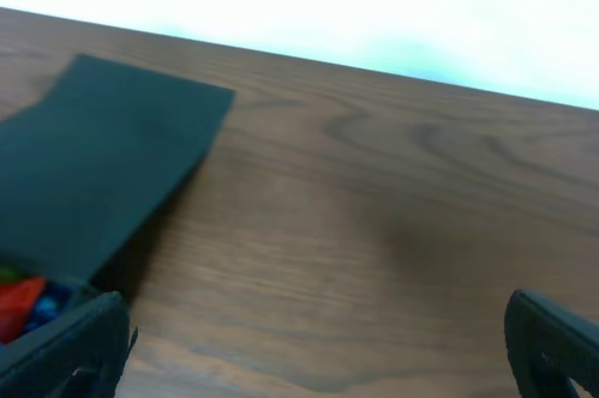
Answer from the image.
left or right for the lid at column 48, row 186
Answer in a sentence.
In the photo, the lid at column 48, row 186 is found to the left of the gripper.
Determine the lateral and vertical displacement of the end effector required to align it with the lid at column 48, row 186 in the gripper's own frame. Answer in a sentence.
To line the gripper up with the lid at column 48, row 186 in its own frame, it should move 22.5 cm to the left and 7.0 cm down.
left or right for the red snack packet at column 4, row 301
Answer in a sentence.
With the gripper as reference, the red snack packet at column 4, row 301 sits to the left.
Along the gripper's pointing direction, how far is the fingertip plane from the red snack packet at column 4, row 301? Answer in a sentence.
Ignoring sideways offset, the red snack packet at column 4, row 301 is ahead of the fingertips along the gripper's pointing direction by 14.1 cm.
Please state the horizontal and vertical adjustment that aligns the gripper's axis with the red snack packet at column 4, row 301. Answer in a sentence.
The sideways and vertical offset from the gripper's axis to the red snack packet at column 4, row 301 is 22.0 cm to the left and 12.2 cm down.
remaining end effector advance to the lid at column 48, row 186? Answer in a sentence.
For the fingertips to be even with the lid at column 48, row 186, the arm must advance 22.3 cm.
